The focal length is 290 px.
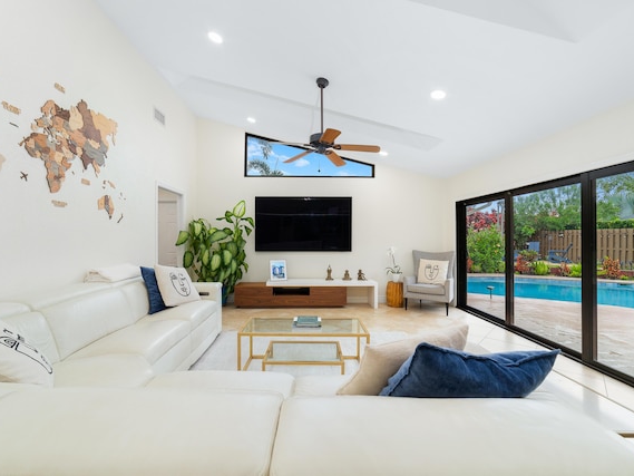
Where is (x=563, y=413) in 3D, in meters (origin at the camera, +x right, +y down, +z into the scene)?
(0.68, 0.48, 0.84)

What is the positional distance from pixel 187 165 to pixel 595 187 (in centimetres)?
518

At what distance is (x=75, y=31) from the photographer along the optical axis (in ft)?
8.11

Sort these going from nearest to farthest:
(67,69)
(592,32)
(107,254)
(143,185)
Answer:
(592,32), (67,69), (107,254), (143,185)

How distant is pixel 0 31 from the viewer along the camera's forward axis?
1841mm

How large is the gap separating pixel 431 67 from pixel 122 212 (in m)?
3.35

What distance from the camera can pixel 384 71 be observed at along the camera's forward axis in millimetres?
2698

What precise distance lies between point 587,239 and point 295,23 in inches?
128

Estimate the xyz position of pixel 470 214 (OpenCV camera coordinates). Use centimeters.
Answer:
(253, -39, 497)

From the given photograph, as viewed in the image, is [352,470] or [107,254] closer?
[352,470]

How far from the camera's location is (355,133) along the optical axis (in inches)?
168

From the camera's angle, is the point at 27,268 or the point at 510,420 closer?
the point at 510,420

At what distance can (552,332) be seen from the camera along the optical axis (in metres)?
3.49

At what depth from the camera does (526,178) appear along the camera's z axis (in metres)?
3.54

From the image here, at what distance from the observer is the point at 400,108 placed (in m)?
3.28

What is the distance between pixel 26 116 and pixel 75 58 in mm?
824

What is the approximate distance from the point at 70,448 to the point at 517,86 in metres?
3.33

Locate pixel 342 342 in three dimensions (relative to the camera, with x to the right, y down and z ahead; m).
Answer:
(0.27, 1.15, 3.24)

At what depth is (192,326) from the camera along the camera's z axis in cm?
259

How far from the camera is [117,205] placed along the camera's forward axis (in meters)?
3.06

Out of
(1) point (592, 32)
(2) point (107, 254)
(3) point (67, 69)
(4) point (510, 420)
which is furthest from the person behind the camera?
(2) point (107, 254)

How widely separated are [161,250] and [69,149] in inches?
102

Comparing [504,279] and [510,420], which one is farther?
[504,279]
